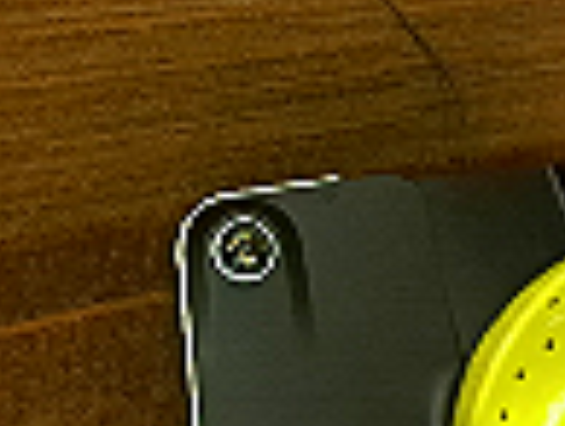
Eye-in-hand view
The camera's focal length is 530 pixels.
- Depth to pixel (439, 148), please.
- 73.4 cm
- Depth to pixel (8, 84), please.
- 78.9 cm
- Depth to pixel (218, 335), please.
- 44.4 cm
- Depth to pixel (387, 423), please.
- 43.0 cm
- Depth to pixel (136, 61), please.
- 78.9 cm
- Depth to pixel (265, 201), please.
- 47.7 cm
